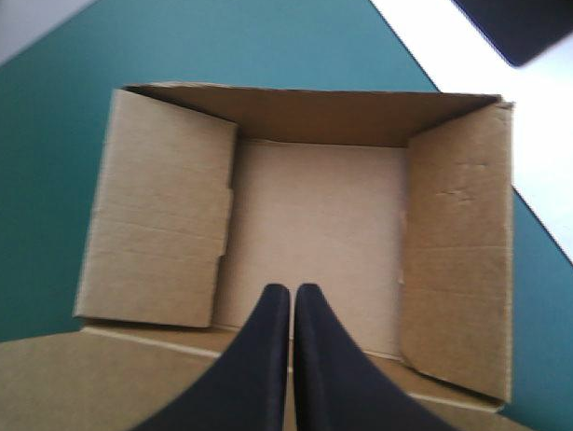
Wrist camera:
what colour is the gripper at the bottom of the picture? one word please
black
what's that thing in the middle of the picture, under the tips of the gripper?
an open cardboard box
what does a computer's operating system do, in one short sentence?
it manages the hardware and lets other programs run.
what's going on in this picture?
a dark two-fingered gripper is reaching over an open, empty cardboard box on a teal surface.
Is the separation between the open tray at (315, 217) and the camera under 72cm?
yes
